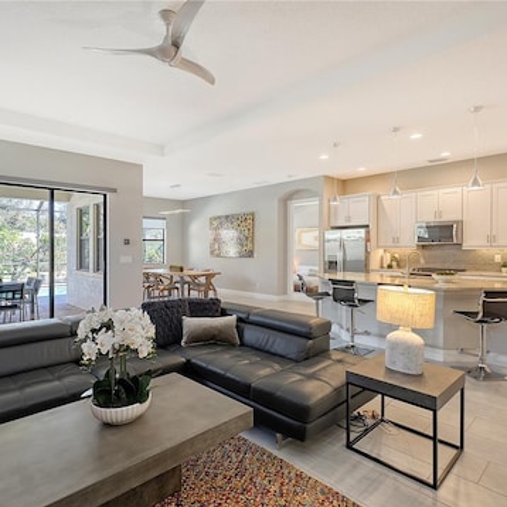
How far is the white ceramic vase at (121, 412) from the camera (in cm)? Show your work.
Edge pixels: (90, 409), (151, 400)
Actual span: about 30.4 cm
Apparent span = sqrt((151 - 90)^2 + (409 - 400)^2) = 62 px
Focal length: about 360 px
Depth = focal length * actual span / apparent span = 360 * 30.4 / 62 = 176.5 cm
